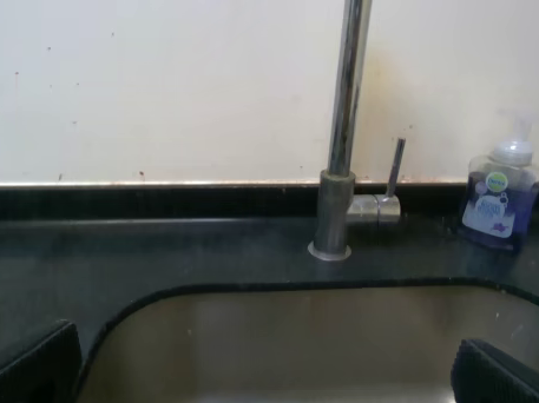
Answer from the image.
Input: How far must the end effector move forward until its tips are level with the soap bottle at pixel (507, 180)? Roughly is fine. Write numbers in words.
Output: Three hundred eleven millimetres.
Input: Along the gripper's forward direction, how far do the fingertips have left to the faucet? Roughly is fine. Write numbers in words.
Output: Two hundred sixty-three millimetres.
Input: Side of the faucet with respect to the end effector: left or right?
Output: Right.
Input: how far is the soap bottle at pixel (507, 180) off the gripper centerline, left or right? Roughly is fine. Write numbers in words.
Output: Right by two hundred thirty-seven millimetres.
